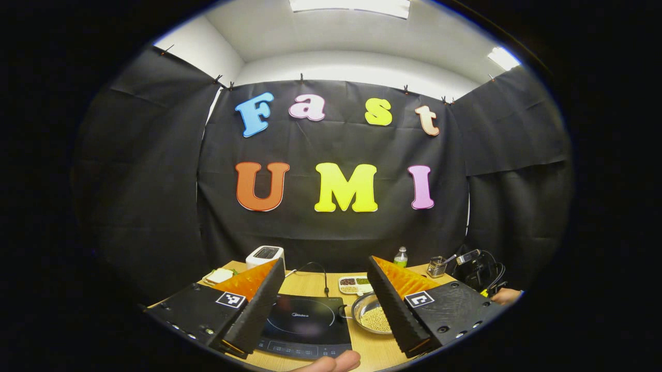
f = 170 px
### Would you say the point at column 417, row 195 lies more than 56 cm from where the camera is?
Yes

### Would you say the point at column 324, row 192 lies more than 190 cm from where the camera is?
No

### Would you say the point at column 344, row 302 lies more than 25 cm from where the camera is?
Yes

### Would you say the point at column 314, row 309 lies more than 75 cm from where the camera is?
No

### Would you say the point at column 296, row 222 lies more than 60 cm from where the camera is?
Yes

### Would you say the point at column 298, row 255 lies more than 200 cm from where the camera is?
No

